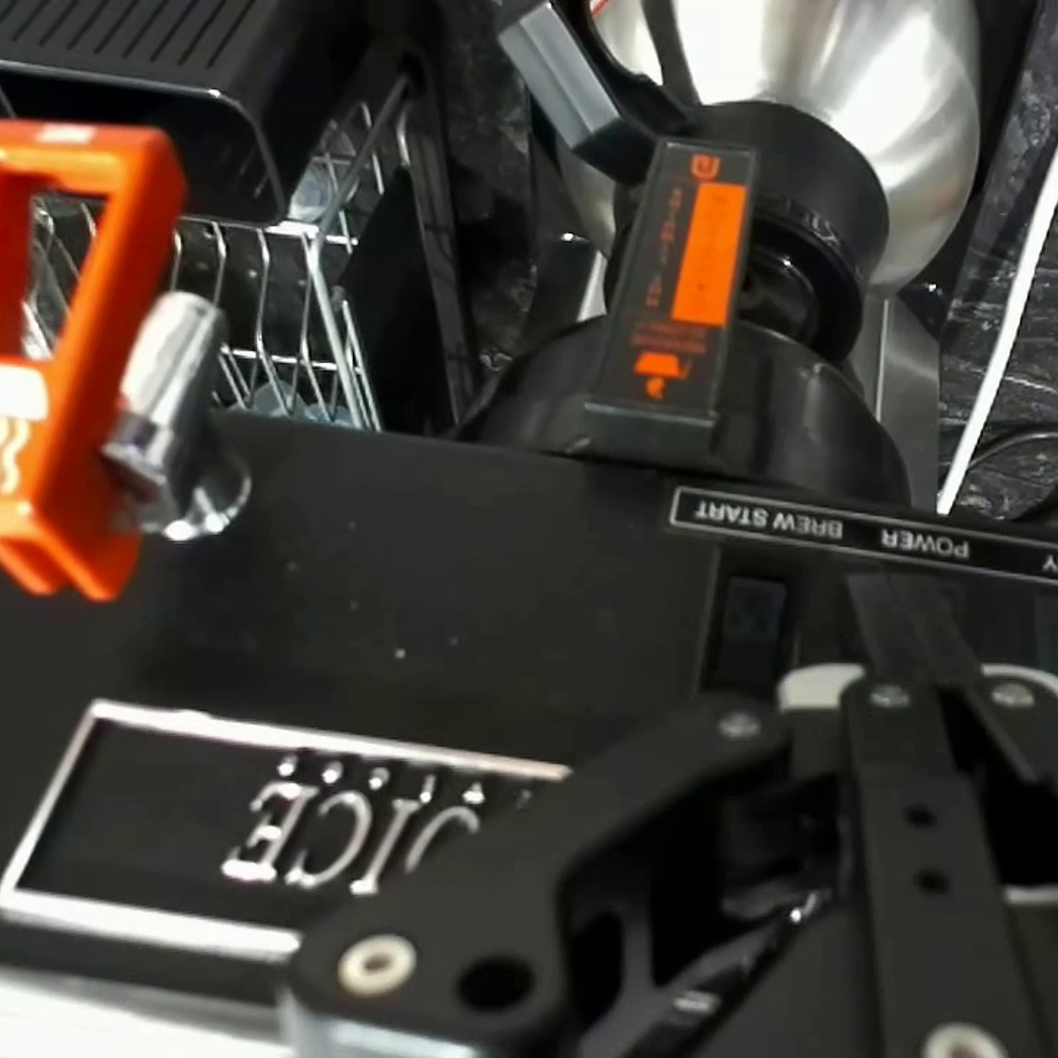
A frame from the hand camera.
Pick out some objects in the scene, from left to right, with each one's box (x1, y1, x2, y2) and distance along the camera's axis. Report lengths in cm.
metal dish rack: [25, 76, 413, 429]; 56.1 cm
stainless steel coffee carafe: [563, 0, 982, 288]; 37.9 cm

